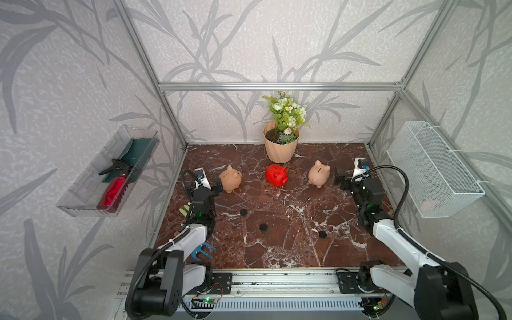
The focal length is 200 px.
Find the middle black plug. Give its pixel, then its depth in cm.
(263, 227), 89.9 cm
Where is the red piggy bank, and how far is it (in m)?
(276, 175), 0.956 m
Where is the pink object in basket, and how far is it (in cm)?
(426, 206), 72.6 cm
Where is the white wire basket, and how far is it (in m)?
(445, 188), 0.615 m
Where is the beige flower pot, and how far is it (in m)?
(281, 144), 0.976 m
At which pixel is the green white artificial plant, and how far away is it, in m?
(287, 114), 0.932 m
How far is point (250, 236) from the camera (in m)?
0.871
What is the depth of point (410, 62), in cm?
88.9
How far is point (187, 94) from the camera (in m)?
1.008
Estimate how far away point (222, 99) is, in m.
1.039
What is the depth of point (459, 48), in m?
0.702
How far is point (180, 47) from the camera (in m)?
0.842
